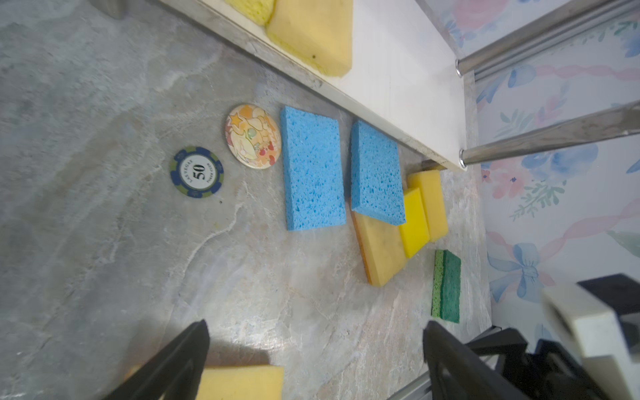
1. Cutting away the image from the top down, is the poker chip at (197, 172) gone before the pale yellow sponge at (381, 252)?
Yes.
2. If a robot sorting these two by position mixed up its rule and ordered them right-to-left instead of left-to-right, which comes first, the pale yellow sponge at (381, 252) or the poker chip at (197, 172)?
The pale yellow sponge.
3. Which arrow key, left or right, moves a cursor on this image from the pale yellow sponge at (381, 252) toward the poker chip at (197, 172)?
Left.
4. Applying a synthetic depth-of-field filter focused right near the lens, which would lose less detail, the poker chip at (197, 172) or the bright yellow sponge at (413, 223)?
The poker chip.
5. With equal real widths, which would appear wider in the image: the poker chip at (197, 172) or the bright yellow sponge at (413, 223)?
The poker chip.
